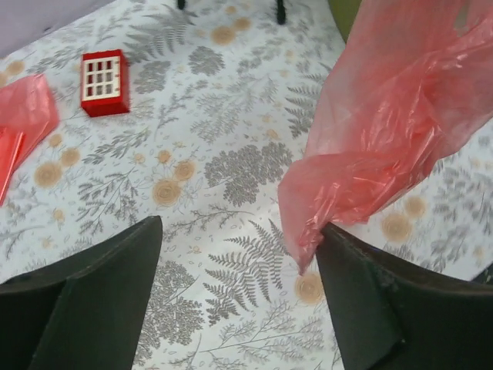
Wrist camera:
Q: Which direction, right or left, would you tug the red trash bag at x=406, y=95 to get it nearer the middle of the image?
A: left
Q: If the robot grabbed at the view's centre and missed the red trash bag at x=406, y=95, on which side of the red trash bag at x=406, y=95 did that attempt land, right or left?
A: left
